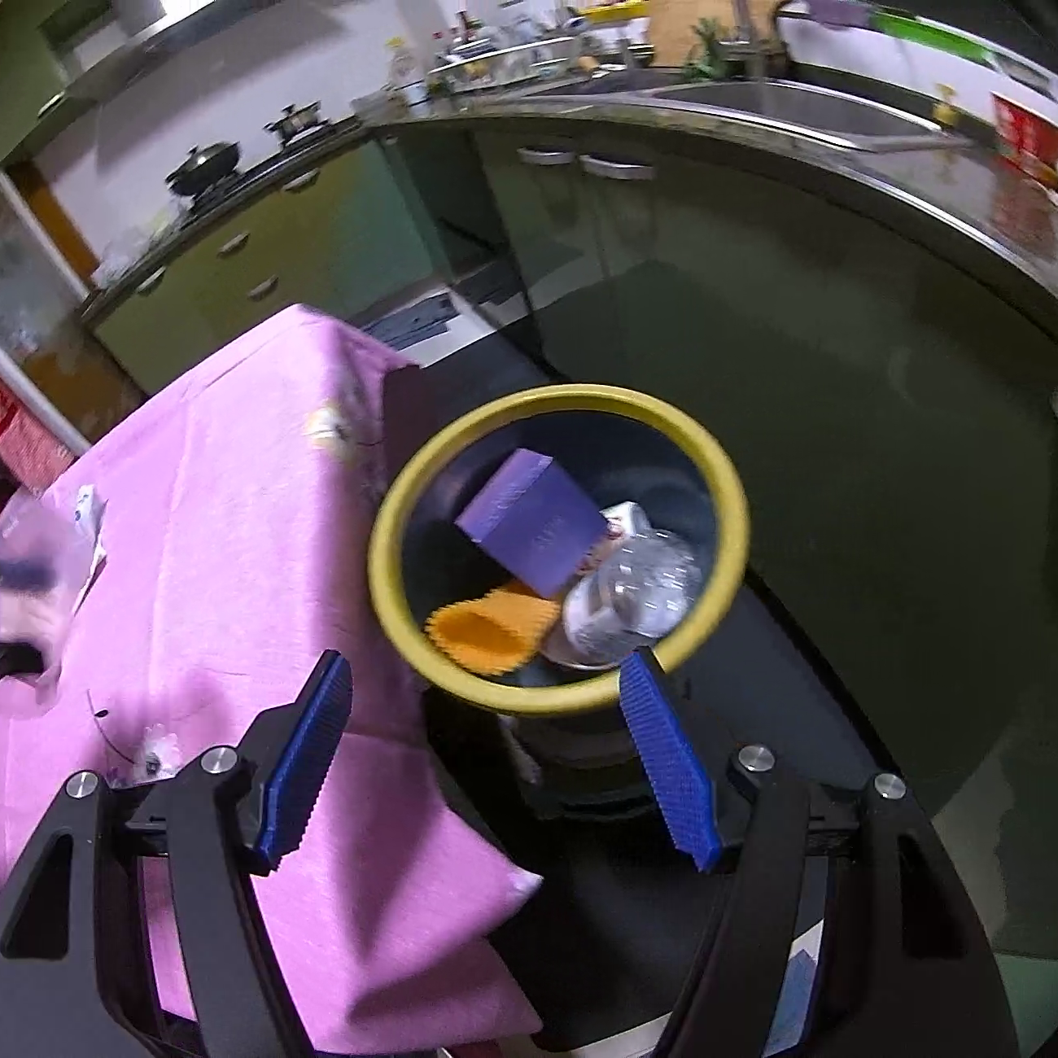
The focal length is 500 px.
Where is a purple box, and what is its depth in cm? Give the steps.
Position in the image: (531, 516)
Endpoints: (489, 480), (582, 559)
Apparent size = √((582 - 489)² + (559 - 480)²) = 122 px
Physical size ≈ 9.3 cm
Depth = focal length × physical size / apparent size = 500 × 9.3 / 122 = 38.1 cm
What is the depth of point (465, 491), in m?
0.392
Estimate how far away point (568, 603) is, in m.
0.359
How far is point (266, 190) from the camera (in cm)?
134.5
